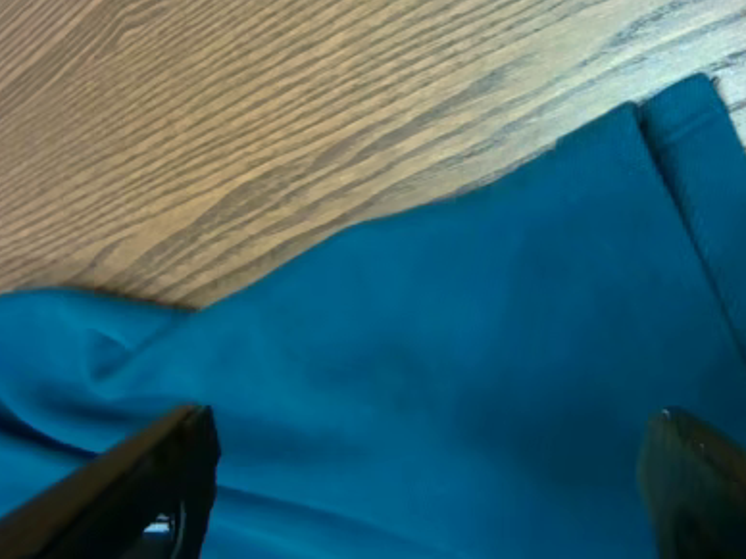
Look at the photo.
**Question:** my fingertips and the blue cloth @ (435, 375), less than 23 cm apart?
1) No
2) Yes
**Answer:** 2

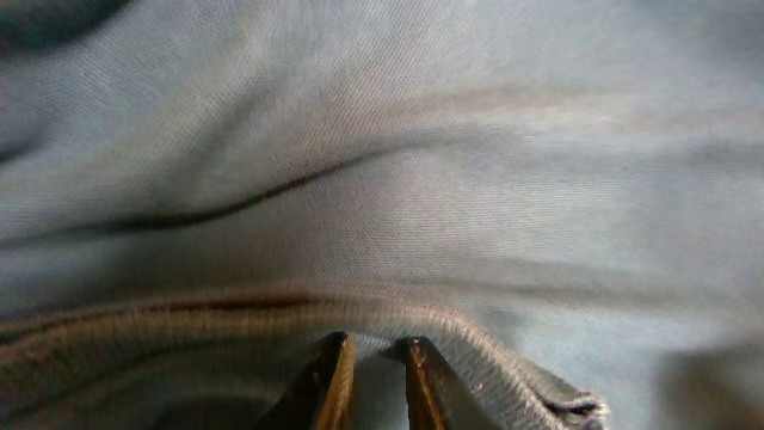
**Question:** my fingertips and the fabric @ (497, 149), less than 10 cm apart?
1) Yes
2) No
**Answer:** 1

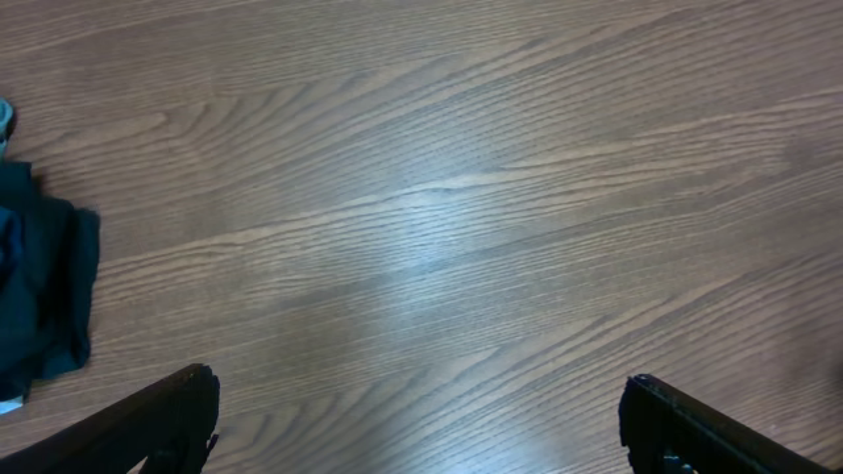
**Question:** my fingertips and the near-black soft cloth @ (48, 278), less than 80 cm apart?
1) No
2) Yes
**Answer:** 2

